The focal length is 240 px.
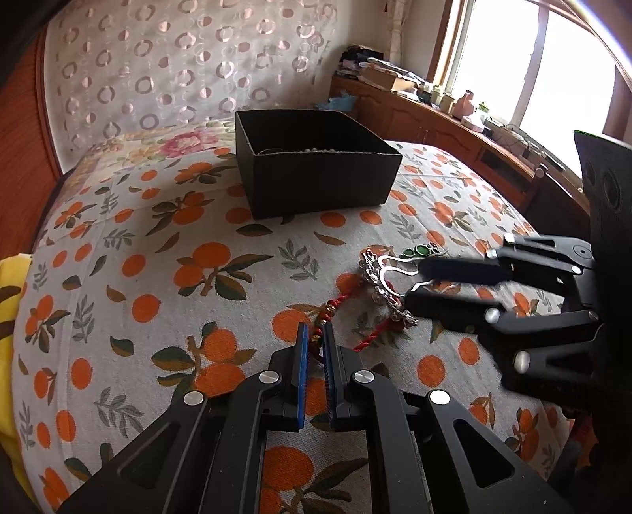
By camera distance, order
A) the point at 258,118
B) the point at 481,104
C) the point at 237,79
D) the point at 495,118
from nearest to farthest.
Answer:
the point at 258,118
the point at 481,104
the point at 495,118
the point at 237,79

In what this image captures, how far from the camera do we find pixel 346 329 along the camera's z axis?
140mm

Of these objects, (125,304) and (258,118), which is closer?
(125,304)

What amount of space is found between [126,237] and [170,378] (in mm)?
127

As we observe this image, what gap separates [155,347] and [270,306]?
0.074 metres

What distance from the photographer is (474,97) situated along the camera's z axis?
105.0 cm

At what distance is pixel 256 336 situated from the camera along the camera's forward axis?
0.420ft

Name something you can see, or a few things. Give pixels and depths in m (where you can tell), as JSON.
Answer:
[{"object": "black box", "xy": [316, 174], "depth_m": 0.171}, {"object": "cluttered wooden cabinet", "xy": [454, 130], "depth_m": 1.068}, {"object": "red cord bracelet", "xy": [358, 327]}]

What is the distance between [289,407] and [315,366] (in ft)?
0.180

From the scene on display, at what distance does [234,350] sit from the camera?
0.121 meters

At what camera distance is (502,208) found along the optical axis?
0.304m

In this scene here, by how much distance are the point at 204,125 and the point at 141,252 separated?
1.172m

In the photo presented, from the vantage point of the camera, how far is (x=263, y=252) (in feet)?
0.549

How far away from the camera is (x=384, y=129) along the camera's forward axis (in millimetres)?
1519

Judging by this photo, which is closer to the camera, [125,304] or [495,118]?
[125,304]

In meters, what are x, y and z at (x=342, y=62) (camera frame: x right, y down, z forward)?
(0.245, -1.878, 1.604)

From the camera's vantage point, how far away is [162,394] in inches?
3.79

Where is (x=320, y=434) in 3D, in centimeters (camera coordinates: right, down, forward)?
(0.3, 8.1, 9.9)
